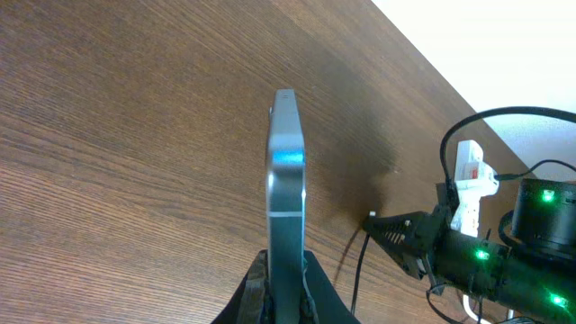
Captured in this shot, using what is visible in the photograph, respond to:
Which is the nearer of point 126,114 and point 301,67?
point 126,114

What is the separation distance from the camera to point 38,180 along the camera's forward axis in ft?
0.701

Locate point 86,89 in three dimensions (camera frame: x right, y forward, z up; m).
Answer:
(-0.166, 0.237, 0.060)

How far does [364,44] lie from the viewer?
449 mm

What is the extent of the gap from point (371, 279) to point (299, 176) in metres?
0.382

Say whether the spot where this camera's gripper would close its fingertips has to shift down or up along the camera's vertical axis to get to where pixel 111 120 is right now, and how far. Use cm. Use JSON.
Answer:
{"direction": "up", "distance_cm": 7.0}

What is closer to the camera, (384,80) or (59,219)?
(59,219)

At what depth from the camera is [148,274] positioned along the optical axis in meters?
0.248

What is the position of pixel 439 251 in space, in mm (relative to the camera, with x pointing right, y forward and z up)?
(163, 314, -96)

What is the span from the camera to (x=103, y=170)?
0.238m

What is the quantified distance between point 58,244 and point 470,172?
593mm

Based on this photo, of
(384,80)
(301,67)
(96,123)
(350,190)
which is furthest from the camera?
(384,80)

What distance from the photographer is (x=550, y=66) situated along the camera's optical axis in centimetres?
49.2

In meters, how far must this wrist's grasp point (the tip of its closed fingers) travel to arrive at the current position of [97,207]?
0.205

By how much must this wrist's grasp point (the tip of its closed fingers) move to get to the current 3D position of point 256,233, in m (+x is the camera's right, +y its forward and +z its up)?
(-0.033, 0.214, -0.041)

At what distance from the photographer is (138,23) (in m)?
0.266

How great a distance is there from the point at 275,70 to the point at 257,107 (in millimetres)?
55

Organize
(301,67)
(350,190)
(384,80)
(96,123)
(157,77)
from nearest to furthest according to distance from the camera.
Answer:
1. (96,123)
2. (157,77)
3. (301,67)
4. (350,190)
5. (384,80)

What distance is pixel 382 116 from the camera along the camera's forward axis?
1.487 ft

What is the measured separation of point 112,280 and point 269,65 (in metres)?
0.265

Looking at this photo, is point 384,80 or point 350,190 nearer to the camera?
point 350,190

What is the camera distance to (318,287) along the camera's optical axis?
0.067m

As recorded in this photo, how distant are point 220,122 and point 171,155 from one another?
0.060 meters

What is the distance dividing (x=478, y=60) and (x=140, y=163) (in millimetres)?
575

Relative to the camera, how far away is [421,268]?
319 mm

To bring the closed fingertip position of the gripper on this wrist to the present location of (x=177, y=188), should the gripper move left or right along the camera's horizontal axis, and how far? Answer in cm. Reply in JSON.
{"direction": "left", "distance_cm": 10.1}

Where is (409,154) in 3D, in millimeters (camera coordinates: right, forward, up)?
(201, 484, 14)
